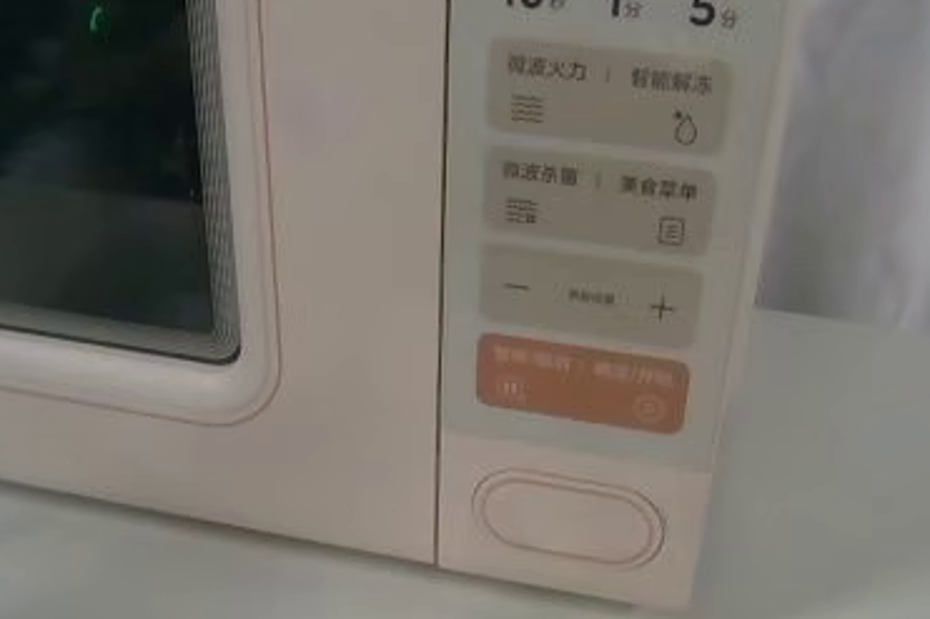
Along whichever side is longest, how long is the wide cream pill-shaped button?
Around 5.8 cm
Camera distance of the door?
Around 27.9 cm
